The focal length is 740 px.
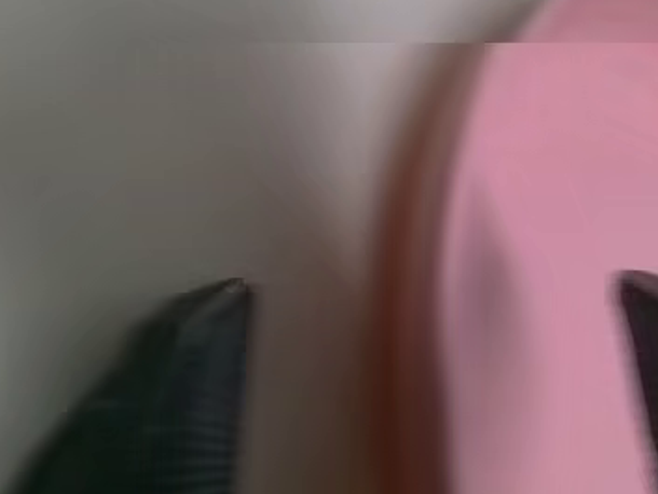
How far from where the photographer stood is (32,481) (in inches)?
2.50

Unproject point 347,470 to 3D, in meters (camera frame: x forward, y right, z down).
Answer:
(0.105, 0.003, 0.032)

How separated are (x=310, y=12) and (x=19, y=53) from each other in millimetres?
52

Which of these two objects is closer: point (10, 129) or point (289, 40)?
point (10, 129)

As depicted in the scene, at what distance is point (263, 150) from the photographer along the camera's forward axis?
114 millimetres

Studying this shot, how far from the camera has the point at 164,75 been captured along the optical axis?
10.6 centimetres

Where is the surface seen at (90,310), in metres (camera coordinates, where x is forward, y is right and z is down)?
(0.091, -0.029, 0.008)

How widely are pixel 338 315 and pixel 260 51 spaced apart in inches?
1.73

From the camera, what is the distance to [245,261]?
0.106 metres

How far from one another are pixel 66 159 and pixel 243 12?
0.040 meters

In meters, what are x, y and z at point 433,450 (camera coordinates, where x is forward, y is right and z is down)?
(0.105, 0.015, 0.029)

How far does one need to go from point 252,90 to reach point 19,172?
0.128 feet

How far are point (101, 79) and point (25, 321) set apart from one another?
3.4 cm

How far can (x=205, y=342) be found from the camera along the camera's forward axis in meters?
0.079

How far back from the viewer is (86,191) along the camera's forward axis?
3.71 inches

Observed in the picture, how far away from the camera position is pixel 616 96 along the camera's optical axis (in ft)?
0.563

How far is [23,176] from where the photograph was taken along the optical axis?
90 mm

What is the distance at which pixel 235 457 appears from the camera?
89 mm

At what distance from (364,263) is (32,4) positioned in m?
0.060
